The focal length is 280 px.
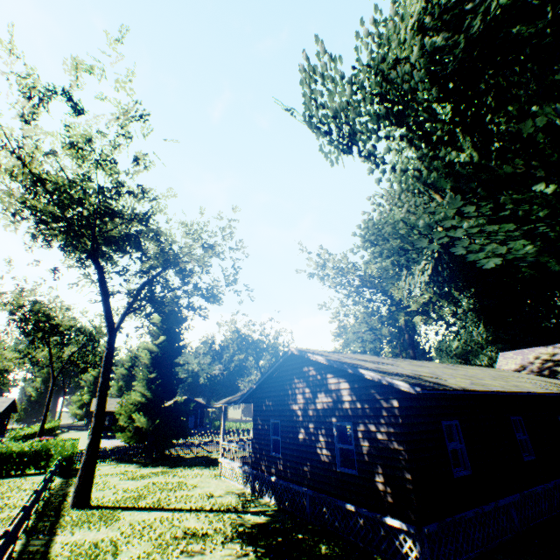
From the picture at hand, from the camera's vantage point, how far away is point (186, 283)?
21266 millimetres

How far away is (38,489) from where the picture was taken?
11000mm

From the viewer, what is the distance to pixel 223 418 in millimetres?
20094

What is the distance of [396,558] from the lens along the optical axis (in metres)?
7.90

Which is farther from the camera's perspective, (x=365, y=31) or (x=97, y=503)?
(x=97, y=503)

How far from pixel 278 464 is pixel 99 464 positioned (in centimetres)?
2031

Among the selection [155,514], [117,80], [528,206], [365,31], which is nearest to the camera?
[365,31]

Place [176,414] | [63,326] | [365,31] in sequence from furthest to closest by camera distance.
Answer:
[63,326] > [176,414] > [365,31]

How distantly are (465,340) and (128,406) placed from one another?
77259 millimetres

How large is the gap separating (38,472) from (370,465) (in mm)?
26427

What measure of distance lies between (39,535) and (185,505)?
5.41 metres

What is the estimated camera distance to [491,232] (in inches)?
483

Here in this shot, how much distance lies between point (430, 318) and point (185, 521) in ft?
83.7

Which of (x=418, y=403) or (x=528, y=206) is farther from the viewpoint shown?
(x=528, y=206)

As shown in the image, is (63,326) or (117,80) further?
(63,326)

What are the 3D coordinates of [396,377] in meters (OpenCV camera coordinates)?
(3.68, 3.08, 8.83)

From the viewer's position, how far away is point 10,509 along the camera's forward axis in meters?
13.1

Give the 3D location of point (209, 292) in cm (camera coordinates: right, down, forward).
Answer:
(-518, 93, 2058)

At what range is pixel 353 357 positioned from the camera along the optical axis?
526 inches

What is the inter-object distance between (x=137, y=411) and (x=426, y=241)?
92.1ft

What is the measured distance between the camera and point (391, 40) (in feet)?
27.9

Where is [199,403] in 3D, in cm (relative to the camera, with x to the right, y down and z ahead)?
(-1578, 2440, 5519)

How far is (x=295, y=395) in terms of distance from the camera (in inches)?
526
